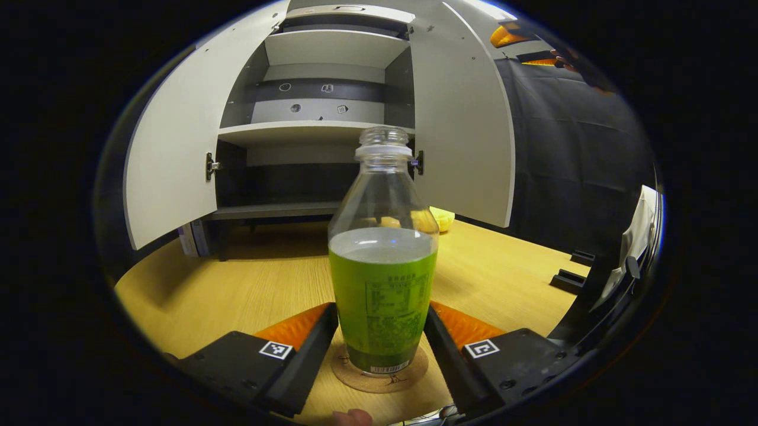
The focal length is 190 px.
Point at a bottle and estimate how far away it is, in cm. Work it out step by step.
Pixel: (382, 225)
Edges: (328, 250), (436, 250)
Apparent size = 436 - 328 = 108 px
Physical size ≈ 5.8 cm
Distance = focal length · physical size / apparent size = 190 · 5.8 / 108 = 10.2 cm
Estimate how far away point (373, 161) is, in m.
0.105
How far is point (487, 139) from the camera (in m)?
0.240
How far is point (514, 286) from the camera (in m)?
0.280
